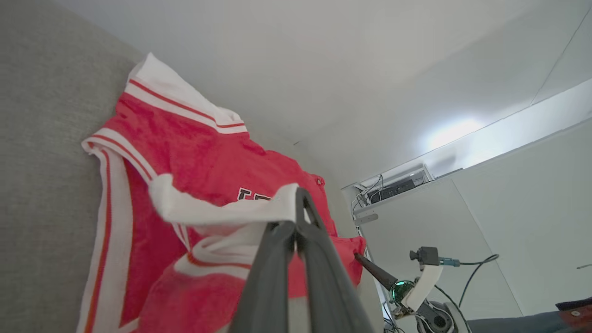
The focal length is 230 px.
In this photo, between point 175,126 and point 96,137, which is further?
point 175,126

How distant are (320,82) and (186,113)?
390 mm

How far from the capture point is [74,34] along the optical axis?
20.7 cm

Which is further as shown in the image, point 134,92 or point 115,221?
point 134,92

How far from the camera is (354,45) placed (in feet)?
1.68

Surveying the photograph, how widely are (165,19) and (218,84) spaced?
0.16 metres

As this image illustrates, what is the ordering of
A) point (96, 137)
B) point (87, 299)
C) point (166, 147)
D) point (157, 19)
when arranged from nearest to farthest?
point (87, 299)
point (96, 137)
point (166, 147)
point (157, 19)

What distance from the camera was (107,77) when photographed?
0.697ft

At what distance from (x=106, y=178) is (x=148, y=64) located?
150 mm

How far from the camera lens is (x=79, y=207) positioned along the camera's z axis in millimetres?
149

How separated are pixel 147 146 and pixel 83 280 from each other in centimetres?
12.0

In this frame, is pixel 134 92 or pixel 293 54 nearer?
pixel 134 92

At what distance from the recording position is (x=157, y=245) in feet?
0.59

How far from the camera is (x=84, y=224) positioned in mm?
147

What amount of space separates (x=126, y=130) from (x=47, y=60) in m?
0.08

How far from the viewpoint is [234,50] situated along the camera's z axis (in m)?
0.46

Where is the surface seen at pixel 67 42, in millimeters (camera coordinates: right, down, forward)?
(-207, -105, 197)

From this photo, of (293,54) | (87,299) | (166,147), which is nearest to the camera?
(87,299)

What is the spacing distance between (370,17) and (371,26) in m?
0.02

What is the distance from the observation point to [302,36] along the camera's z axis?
466 millimetres

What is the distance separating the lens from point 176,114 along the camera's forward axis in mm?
263

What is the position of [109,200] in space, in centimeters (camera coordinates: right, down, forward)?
(-13.8, 3.3, 16.6)

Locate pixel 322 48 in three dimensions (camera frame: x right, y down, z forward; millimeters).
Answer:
(61, -239, 499)
